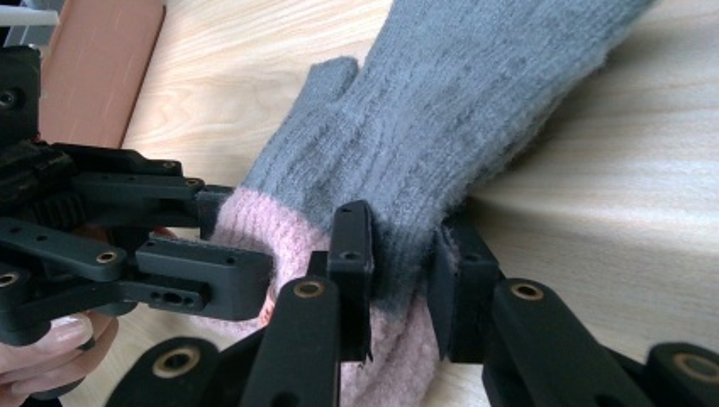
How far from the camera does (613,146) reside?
9.8cm

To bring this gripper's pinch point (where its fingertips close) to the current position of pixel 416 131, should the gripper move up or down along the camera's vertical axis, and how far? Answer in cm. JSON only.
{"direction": "up", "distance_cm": 2.5}

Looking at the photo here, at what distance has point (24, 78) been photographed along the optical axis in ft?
0.457

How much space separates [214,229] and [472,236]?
11.1 cm

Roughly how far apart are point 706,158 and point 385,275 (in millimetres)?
80

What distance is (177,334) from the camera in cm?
21.2

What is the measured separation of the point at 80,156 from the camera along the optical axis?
0.159 metres

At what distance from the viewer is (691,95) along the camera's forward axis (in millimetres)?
90

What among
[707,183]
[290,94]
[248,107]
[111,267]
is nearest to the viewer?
[707,183]

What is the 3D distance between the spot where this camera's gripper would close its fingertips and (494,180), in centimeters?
3.7

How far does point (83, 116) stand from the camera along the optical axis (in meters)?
0.330

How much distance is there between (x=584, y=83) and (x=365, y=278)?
0.089 m

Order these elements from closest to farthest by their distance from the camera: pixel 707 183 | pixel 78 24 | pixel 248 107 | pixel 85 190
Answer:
1. pixel 707 183
2. pixel 85 190
3. pixel 248 107
4. pixel 78 24

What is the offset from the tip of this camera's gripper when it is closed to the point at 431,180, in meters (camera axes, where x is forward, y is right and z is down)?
(-0.023, 0.009, -0.012)

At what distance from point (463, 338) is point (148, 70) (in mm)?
410

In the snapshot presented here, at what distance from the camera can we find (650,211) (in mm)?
90

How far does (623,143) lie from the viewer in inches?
3.80

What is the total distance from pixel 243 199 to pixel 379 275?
5.4 cm

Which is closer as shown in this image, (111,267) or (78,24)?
(111,267)

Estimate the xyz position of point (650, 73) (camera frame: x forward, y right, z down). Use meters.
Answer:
(0.096, 0.077, -0.034)

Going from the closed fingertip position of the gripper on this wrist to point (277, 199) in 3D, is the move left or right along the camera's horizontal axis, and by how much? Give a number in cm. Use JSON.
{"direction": "left", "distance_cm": 3.3}

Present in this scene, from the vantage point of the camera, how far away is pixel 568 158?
0.104 m

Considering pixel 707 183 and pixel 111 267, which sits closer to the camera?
pixel 707 183

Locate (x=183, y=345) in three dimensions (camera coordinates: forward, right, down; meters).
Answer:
(0.056, -0.027, 0.022)

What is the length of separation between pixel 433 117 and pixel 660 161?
0.057 metres

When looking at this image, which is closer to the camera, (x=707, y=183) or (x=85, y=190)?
(x=707, y=183)

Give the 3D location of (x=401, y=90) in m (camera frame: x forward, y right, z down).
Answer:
(0.106, 0.012, -0.032)
